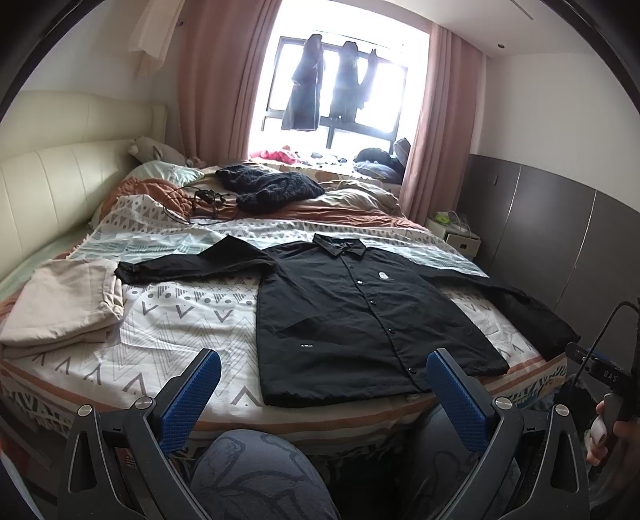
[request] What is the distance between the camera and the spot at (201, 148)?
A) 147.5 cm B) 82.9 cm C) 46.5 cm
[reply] A
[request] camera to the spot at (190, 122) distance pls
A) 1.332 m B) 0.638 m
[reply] A
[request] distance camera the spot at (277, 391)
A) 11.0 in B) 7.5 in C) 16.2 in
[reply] A
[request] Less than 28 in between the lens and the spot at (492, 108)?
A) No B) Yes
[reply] A
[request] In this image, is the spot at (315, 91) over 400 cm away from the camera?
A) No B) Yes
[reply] A
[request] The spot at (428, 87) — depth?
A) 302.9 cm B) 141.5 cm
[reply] B
